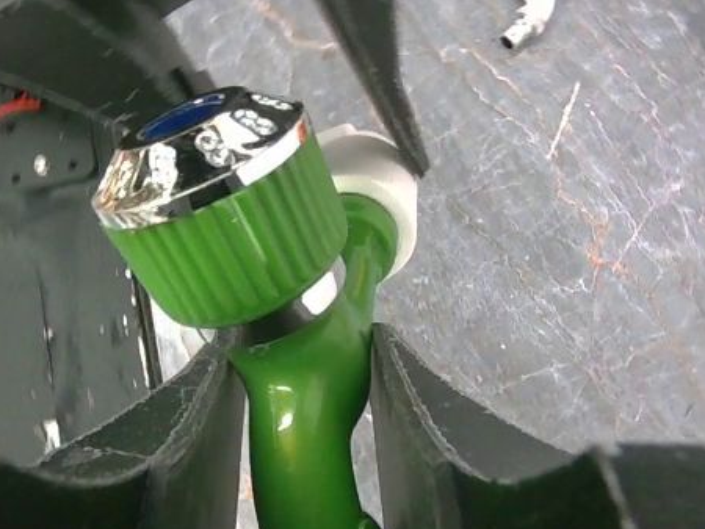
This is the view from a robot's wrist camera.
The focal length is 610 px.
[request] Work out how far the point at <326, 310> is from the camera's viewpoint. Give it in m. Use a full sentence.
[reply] Seen from the camera, the point at <326, 310> lies at a depth of 0.121 metres.
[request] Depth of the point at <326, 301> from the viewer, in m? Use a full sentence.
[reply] From the viewpoint of this photo, the point at <326, 301> is 0.121 metres away.
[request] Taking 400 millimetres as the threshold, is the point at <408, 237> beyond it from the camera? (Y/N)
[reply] N
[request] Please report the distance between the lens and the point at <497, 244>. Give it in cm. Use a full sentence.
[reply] The z-distance from the camera to the point at <497, 244> is 41.8 centimetres.
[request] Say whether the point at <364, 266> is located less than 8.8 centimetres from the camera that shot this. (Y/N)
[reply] N
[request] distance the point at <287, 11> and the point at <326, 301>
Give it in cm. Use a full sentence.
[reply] A straight line from the point at <287, 11> to the point at <326, 301> would be 39.5 centimetres long.
